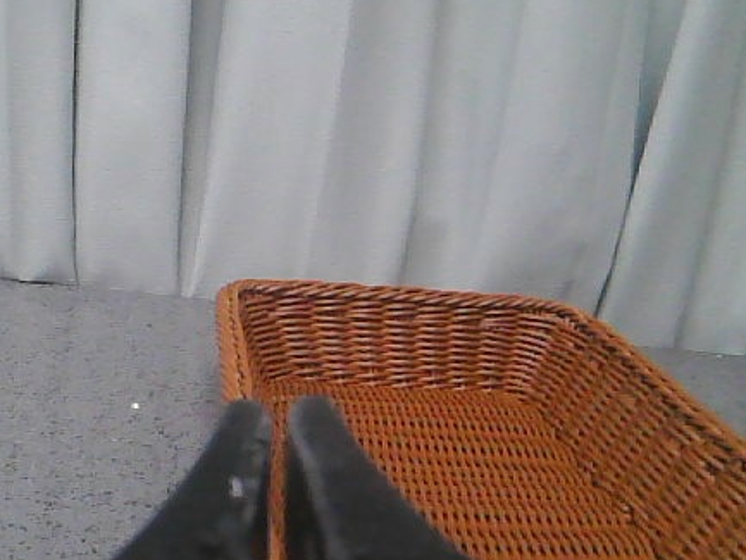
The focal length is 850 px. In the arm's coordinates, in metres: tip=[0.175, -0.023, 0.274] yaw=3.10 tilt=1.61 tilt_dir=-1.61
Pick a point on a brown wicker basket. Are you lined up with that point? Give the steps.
Brown wicker basket: at (500, 467)
Going straight down, the gripper lands: below the picture
Offset right in the picture ≈ 0.150 m
Offset up in the picture ≈ 0.292 m
Picture right, in the arm's axes = (cos(yaw), sin(yaw)) = (cos(3.10), sin(3.10)) = (-0.999, 0.042)
Picture up, in the arm's axes = (-sin(yaw), cos(yaw)) = (-0.042, -0.999)
Move = offset right × picture right + offset up × picture up = 0.150 × (-0.999, 0.042) + 0.292 × (-0.042, -0.999) = (-0.162, -0.285) m
New position = tip + move = (0.175, -0.023) + (-0.162, -0.285) = (0.013, -0.308) m
Length of the move = √((-0.162)² + (-0.285)²) = 0.328 m
Lined up (within 0.02 m)? 0.328 ≥ 0.02, so no
